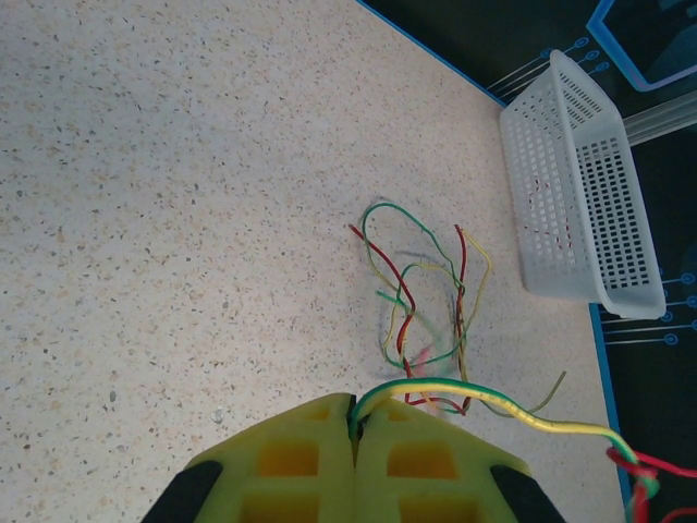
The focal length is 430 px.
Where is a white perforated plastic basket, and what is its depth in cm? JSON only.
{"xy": [584, 234], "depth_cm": 48.0}
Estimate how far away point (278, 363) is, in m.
0.304
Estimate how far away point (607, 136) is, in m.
0.699
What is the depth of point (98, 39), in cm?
26.9
